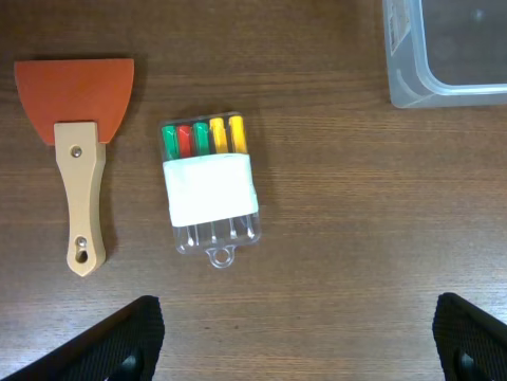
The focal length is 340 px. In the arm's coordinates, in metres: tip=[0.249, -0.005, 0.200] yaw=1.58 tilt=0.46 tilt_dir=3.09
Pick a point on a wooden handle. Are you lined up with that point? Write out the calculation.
Wooden handle: at (77, 148)
Spot straight below the gripper: (292, 229)
Gap right in the image ≈ -0.180 m
Gap up in the image ≈ 0.068 m
Image right, in the arm's axes = (cos(yaw), sin(yaw)) = (cos(1.58), sin(1.58)) = (-0.009, 1.000)
Image up, in the arm's axes = (-sin(yaw), cos(yaw)) = (-1.000, -0.009)
Move = gap right * image right + gap up * image up = -0.180 * (-0.009, 1.000) + 0.068 * (-1.000, -0.009) = (-0.066, -0.181) m
Target = tip + move = (0.249, -0.005) + (-0.066, -0.181) = (0.183, -0.186) m
Length of the move = sqrt((-0.066)^2 + (-0.181)^2) = 0.193 m
Lined up (within 0.02 m)? 0.193 >= 0.02, so no
